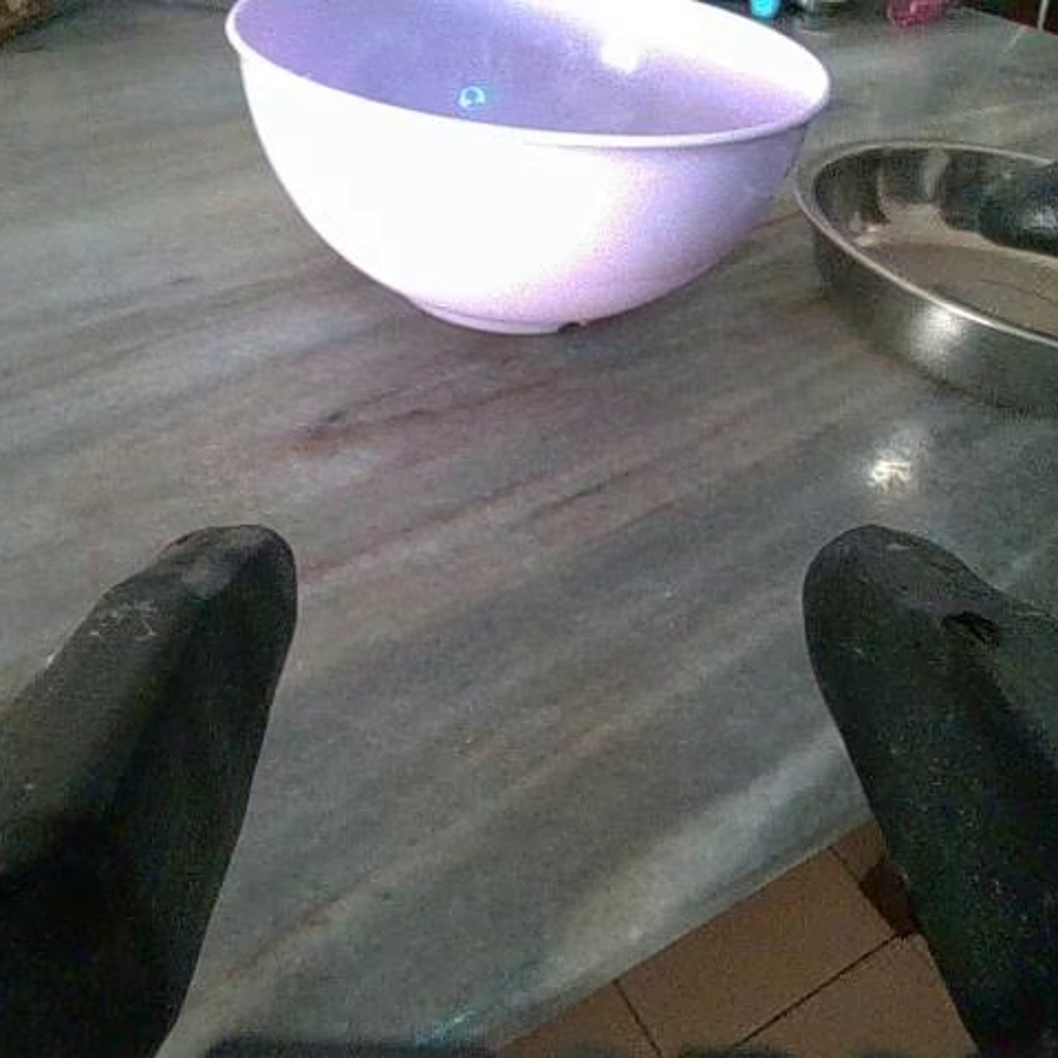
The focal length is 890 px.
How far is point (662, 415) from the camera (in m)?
0.209
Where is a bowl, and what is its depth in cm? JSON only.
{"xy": [534, 166], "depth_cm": 16.3}
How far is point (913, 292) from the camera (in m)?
0.216
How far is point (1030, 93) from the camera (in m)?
0.447
